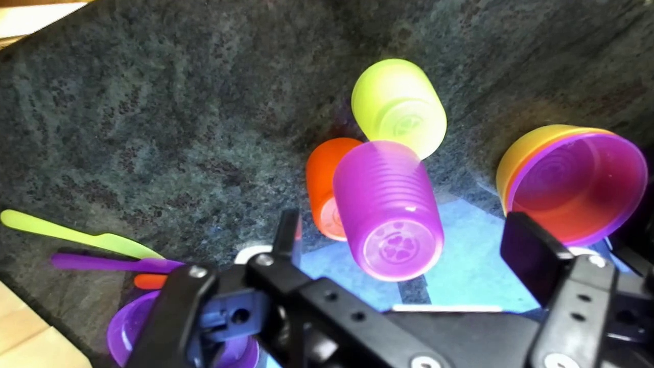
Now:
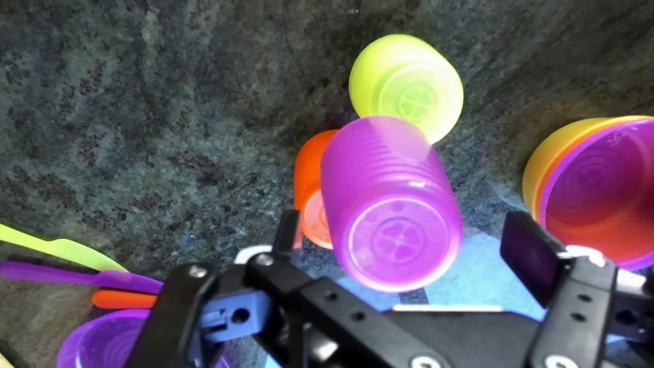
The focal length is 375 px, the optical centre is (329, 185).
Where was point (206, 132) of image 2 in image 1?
[229, 142]
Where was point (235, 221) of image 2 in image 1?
[256, 214]
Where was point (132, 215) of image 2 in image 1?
[167, 212]
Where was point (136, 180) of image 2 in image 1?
[169, 183]
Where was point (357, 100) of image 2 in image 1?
[360, 120]
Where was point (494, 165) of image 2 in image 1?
[473, 163]
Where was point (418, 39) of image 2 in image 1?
[409, 64]
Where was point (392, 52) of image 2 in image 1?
[389, 83]
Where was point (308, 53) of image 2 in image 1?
[316, 75]
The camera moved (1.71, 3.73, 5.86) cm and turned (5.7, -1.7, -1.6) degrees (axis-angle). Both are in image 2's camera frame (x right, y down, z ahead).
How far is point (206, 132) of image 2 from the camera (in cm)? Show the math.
Same point in image 1: (229, 142)
Lens distortion: small
Corrected for the turn = (229, 142) rotated by (-5.7, 1.7, 1.6) degrees = (242, 177)
Shift in y = 177 - 132 = 45 px
Pixels from centre = 177 - 185 = -8 px
Depth = (focal length × move down - pixels from centre × move ahead) / shift = (375 × 3.73 - (-8) × 5.86) / 45 = (1398.75 - (-46.88)) / 45 = 1445.63 / 45 = 32.1 cm
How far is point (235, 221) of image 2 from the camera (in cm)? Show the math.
Same point in image 1: (256, 214)
Lens distortion: small
Corrected for the turn = (256, 214) rotated by (-5.7, 1.7, 1.6) degrees = (265, 250)
Shift in x = 265 - 235 = 30 px
Pixels from centre = 265 - 329 = -64 px
Depth = (focal length × move right - pixels from centre × move ahead) / shift = (375 × 1.71 - (-64) × 5.86) / 30 = (641.25 - (-375.04)) / 30 = 1016.29 / 30 = 33.9 cm
